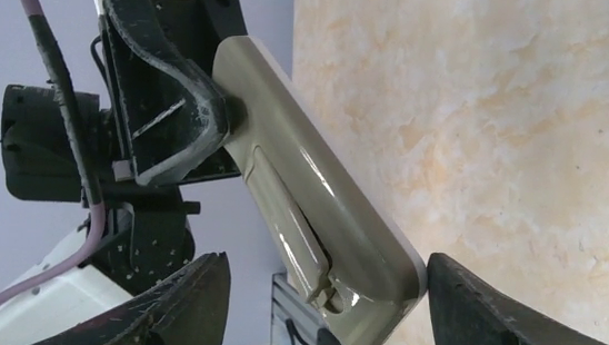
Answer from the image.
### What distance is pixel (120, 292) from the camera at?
Somewhere near 35.4 centimeters.

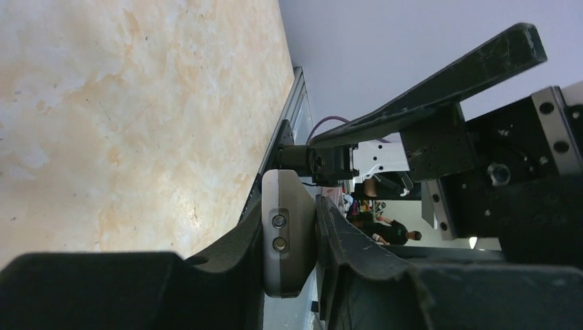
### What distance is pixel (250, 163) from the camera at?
Somewhere near 47.5 centimeters.

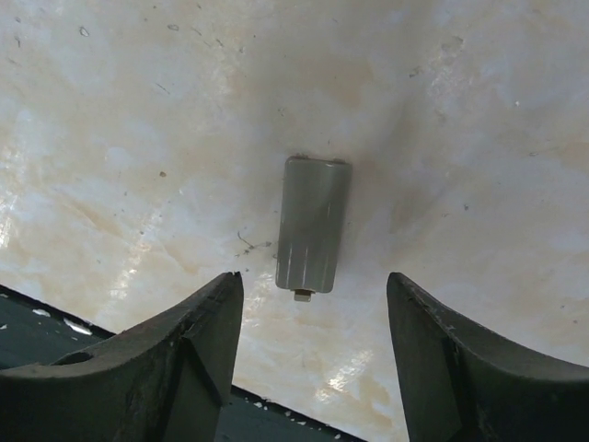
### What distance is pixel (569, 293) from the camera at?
Somewhere near 16.4 centimeters.

